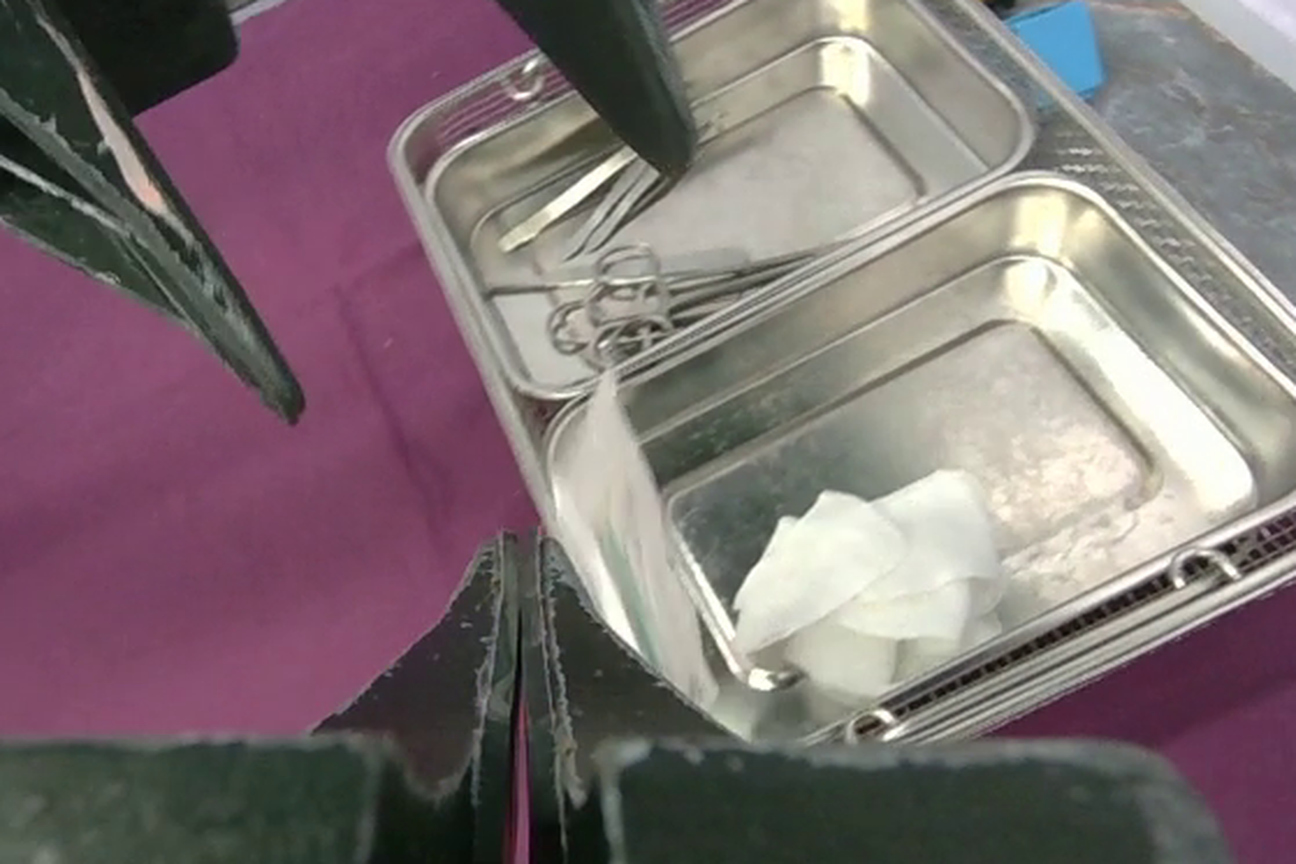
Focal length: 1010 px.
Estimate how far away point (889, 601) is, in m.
0.35
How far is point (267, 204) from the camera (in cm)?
57.7
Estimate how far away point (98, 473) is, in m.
0.52
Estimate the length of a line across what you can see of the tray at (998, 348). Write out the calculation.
Physical size ~ 20.8 cm
Edge pixels: (687, 565), (1218, 316)
Apparent size = sqrt((1218 - 687)**2 + (565 - 316)**2) = 586 px
